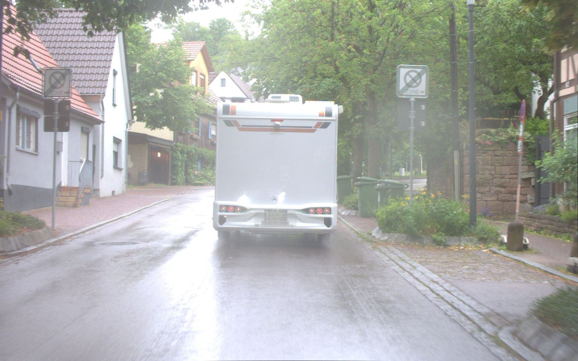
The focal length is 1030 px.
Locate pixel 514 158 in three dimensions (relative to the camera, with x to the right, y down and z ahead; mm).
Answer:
(6474, -514, 29403)

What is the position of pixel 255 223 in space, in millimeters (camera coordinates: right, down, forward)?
(-558, 812, 18098)

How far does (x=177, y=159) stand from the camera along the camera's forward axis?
62.1 m

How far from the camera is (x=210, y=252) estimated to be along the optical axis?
709 inches

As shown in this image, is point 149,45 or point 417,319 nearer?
point 417,319

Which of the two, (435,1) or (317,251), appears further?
(435,1)

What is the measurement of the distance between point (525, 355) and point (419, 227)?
11.5m

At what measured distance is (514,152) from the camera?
2942 cm

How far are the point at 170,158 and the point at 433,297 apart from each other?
163ft

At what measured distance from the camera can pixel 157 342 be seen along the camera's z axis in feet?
29.0

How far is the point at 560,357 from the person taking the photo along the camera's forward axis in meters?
7.74

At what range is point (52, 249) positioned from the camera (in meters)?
17.6

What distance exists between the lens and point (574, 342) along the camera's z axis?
7808mm

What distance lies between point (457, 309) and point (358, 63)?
62.5 ft

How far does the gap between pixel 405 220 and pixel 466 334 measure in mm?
11227

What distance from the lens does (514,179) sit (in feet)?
96.3

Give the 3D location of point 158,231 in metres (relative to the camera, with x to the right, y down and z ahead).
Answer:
(-2.78, 1.17, 22.26)

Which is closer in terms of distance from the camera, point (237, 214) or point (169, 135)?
point (237, 214)

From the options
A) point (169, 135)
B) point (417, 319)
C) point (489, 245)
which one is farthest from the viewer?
point (169, 135)

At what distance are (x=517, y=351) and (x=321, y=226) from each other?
988cm

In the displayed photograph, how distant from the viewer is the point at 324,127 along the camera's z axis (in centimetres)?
1811

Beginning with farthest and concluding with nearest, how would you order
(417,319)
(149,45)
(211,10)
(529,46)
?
1. (149,45)
2. (529,46)
3. (211,10)
4. (417,319)

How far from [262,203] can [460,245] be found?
391 cm
